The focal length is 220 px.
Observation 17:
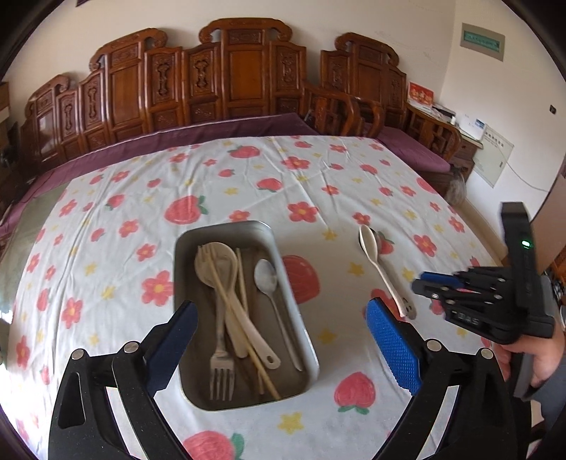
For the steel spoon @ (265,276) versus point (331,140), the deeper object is point (331,140).
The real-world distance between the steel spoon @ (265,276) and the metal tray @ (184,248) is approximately 0.11 m.
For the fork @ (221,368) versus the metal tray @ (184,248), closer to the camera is the fork.
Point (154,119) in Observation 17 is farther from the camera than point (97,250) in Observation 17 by 0.63 m.
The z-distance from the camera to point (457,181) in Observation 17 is 1.28 m.
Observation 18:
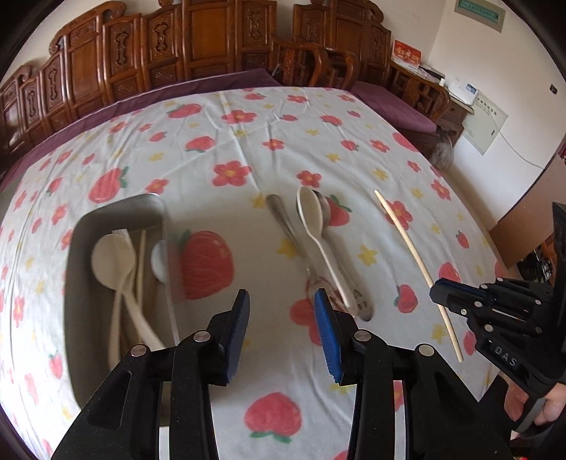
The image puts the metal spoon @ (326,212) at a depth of 0.25 m.
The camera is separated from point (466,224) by 0.30 m.
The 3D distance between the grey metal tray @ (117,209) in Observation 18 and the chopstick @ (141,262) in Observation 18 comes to 0.06 m.
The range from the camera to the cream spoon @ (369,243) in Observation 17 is 0.32 m.
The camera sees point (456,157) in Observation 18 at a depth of 1.23 m.
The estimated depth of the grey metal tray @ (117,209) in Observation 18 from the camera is 0.18 m.
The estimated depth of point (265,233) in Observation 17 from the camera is 0.28 m.
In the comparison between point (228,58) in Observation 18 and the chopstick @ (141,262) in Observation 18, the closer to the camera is the chopstick @ (141,262) in Observation 18.
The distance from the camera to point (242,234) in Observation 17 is 0.28 m.
